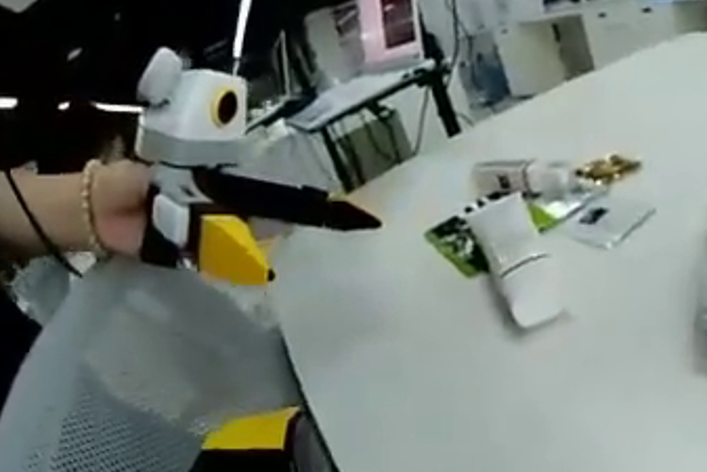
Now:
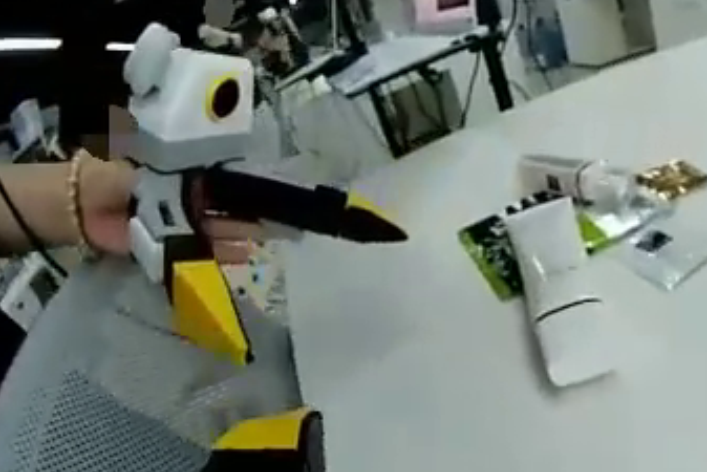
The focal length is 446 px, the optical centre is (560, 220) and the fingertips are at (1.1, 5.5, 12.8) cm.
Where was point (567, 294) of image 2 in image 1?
[524, 253]
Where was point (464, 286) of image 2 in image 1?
[433, 272]
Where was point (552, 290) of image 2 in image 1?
[511, 253]
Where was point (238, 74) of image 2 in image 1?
[235, 87]
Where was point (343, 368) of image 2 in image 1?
[333, 348]
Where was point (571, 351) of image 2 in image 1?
[530, 294]
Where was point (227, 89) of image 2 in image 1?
[228, 99]
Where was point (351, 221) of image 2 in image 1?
[333, 213]
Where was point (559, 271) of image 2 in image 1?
[515, 241]
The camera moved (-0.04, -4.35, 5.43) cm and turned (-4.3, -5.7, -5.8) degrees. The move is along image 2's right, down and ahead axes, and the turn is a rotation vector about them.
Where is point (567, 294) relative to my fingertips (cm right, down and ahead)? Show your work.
In image 1: (524, 253)
Lens distortion: small
With the camera's turn undone = (524, 253) rotated by (4.3, 5.7, 5.8) degrees = (567, 218)
Shift in y = 218 - 294 = -76 px
Pixels from centre = 218 - 220 = -2 px
Depth = (focal length * move down - pixels from centre * move ahead) / shift = (446 * (-4.35) - (-2) * 5.43) / (-76) = (-1940.1 - (-10.86)) / (-76) = -1929.24 / (-76) = 25.4 cm
Right of the camera = (x - centre x) * depth / focal length = (567 - 560) * 25.4 / 446 = 0.4 cm
Down from the camera = (y - centre y) * depth / focal length = (294 - 220) * 25.4 / 446 = 4.2 cm
Offset = (right, down, depth) - fingertips = (0.4, 4.2, 25.4) - (1.1, 5.5, 12.8) = (-0.7, -1.3, 12.6) cm
Would closing now pinch that exact spot? no
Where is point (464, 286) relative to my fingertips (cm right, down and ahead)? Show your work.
In image 1: (433, 272)
Lens distortion: small
With the camera's turn undone = (433, 272) rotated by (4.3, 5.7, 5.8) degrees = (477, 227)
Shift in y = 227 - 286 = -59 px
Pixels from centre = 227 - 220 = 7 px
Depth = (focal length * move down - pixels from centre * move ahead) / shift = (446 * (-4.35) - 7 * 5.43) / (-59) = (-1940.1 - 38.01) / (-59) = -1978.11 / (-59) = 33.5 cm
Right of the camera ≈ -7.4 cm
Down from the camera ≈ 5.1 cm
Offset = (right, down, depth) - fingertips = (-7.4, 5.1, 33.5) - (1.1, 5.5, 12.8) = (-8.5, -0.4, 20.7) cm
Would closing now pinch that exact spot? no
